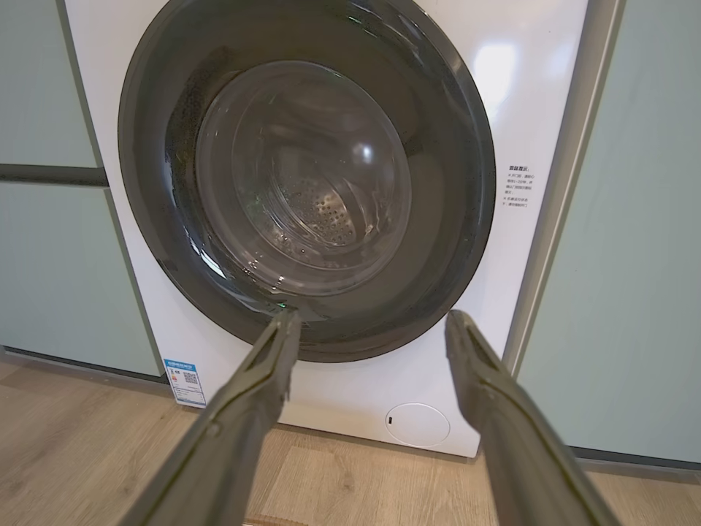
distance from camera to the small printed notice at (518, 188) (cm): 42.9
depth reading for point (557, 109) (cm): 39.1
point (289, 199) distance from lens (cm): 51.9
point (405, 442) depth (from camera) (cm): 65.5
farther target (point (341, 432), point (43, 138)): point (341, 432)
